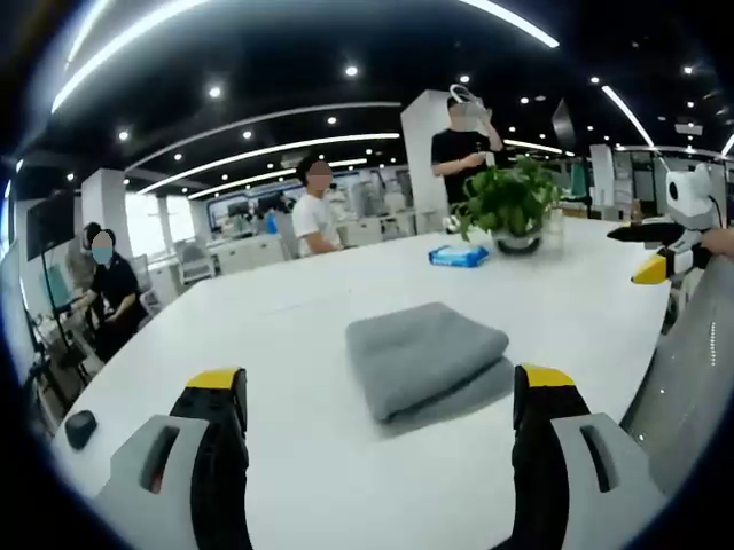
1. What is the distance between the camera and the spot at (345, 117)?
385.5 centimeters
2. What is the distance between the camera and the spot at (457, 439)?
17.2 centimeters
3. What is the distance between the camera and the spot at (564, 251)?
64.9 centimeters
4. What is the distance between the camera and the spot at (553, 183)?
60.7 centimeters
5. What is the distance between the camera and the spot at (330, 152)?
521.0 centimeters
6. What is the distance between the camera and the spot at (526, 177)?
58.1 centimeters
